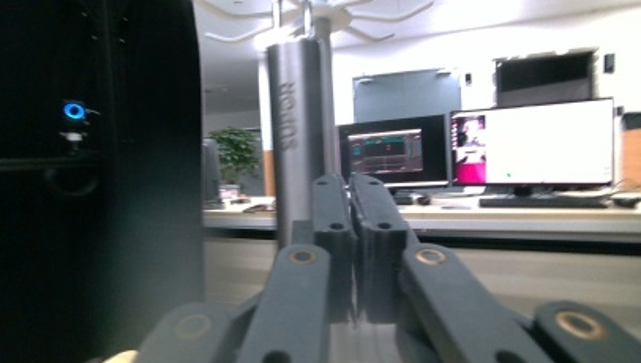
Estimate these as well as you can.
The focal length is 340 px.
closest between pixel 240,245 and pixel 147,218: Pixel 147,218
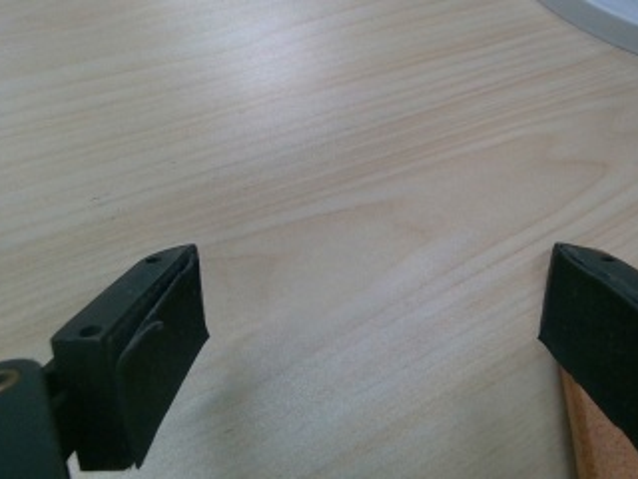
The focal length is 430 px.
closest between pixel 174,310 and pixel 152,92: Pixel 174,310
